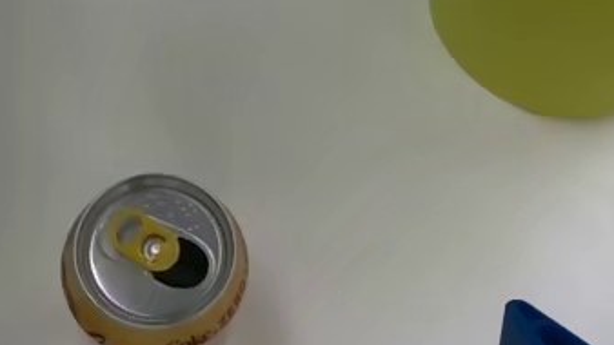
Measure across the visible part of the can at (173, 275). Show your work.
Actual size ≈ 6.2 cm
Edges: (80, 326), (242, 239)
Size in pixels = √((242 - 80)² + (326 - 239)²) = 184 px
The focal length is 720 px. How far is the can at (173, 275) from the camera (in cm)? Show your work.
Distance from the camera = focal length · actual size / size in pixels = 720 · 6.2 / 184 = 24.3 cm
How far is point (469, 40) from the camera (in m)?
0.44
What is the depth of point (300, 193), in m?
0.40
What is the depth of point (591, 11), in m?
0.35
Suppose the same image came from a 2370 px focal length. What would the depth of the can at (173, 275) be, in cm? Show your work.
Distance from the camera = focal length · actual size / size in pixels = 2370 · 6.2 / 184 = 79.9 cm
